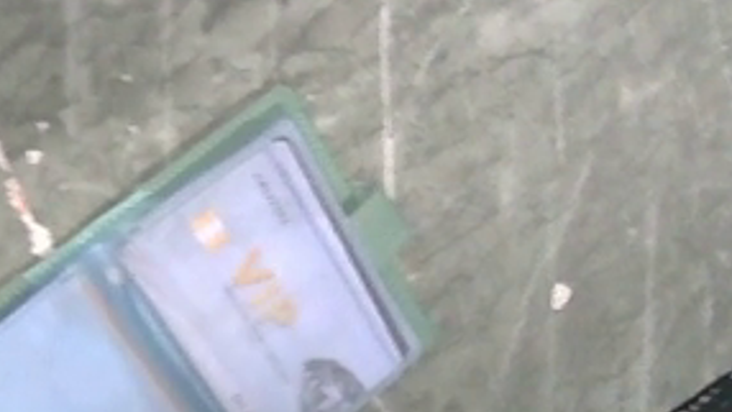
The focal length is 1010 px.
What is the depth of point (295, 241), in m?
0.309
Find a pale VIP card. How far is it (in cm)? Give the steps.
Position in the image: (241, 262)
Edges: (194, 185), (352, 409)
Size in pixels = √((352 - 194)² + (409 - 185)²) = 274 px
True size ≈ 8.9 cm
Distance from the camera = focal length · true size / size in pixels = 1010 · 8.9 / 274 = 32.8 cm
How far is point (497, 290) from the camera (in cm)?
36.8
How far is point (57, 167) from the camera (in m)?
0.287
